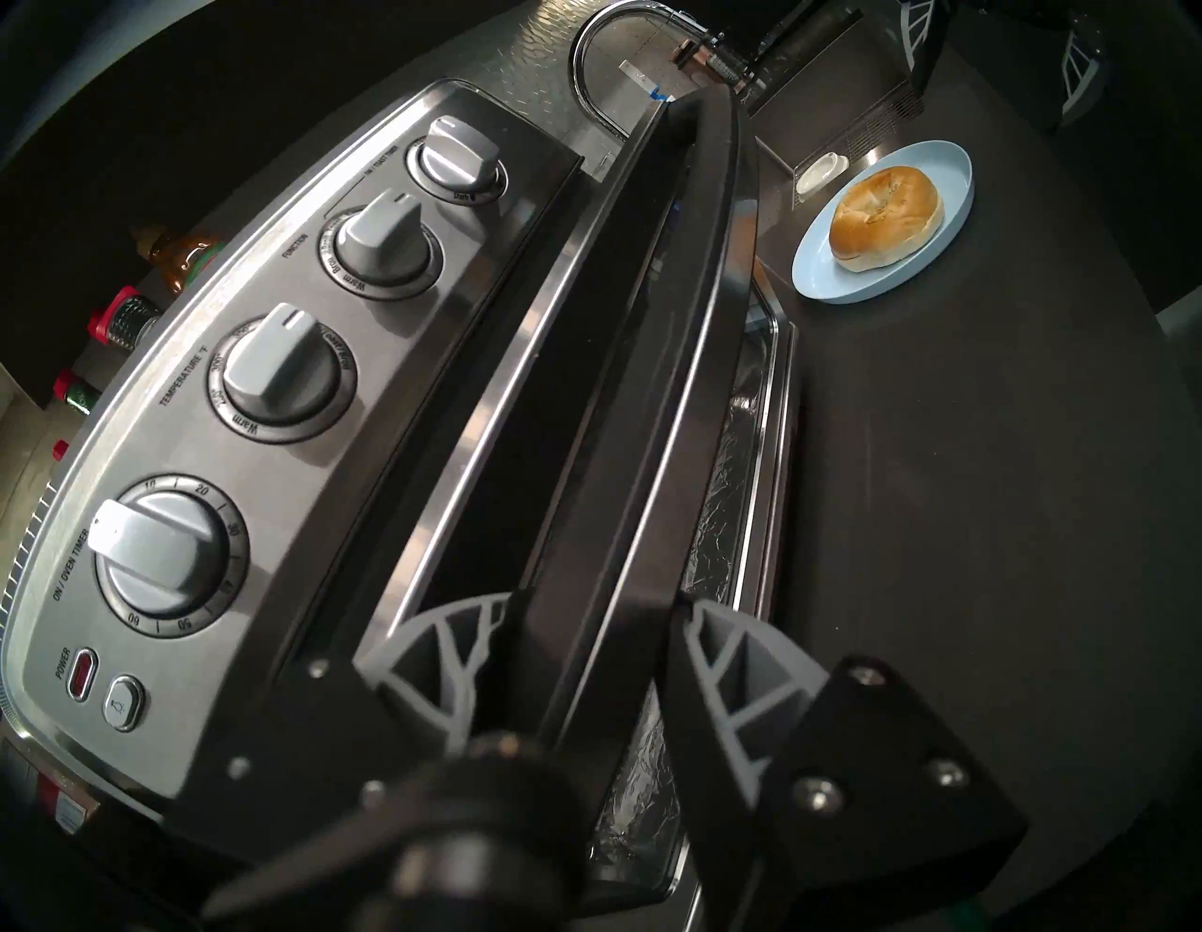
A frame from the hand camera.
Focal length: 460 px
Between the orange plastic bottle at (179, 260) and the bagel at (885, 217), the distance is 56 cm.
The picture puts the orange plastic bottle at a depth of 30 cm.
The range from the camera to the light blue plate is 41 cm.
